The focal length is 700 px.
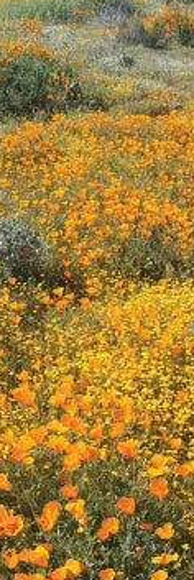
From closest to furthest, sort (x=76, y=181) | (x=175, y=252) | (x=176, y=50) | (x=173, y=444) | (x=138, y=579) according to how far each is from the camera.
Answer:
(x=138, y=579), (x=173, y=444), (x=175, y=252), (x=76, y=181), (x=176, y=50)

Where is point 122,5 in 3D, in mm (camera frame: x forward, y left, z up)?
(23053, -840, 9206)

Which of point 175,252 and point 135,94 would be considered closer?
point 175,252

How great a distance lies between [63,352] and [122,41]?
16.1 meters

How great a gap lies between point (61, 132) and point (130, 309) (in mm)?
5776

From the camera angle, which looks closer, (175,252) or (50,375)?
(50,375)

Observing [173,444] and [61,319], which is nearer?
[173,444]

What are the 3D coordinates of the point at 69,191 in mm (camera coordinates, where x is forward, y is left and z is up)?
(8525, 322, 1182)

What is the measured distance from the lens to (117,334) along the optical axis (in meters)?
5.38

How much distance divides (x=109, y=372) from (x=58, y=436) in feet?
3.53

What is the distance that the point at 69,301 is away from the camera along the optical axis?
6.38 meters

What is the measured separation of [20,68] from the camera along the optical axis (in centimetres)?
1283

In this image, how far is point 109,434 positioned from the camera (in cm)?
399

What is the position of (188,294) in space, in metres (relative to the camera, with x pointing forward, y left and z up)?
(5.99, -0.78, -0.04)

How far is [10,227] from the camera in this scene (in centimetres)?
706

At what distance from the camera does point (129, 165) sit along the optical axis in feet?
30.2

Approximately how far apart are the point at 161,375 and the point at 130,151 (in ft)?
18.9

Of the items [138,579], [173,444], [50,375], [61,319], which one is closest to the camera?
[138,579]

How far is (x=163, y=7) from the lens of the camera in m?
23.2

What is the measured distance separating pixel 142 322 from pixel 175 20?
17536 mm

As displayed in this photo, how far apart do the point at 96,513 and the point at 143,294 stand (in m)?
3.02

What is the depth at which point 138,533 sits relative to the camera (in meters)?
3.21

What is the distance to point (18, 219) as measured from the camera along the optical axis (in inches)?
287
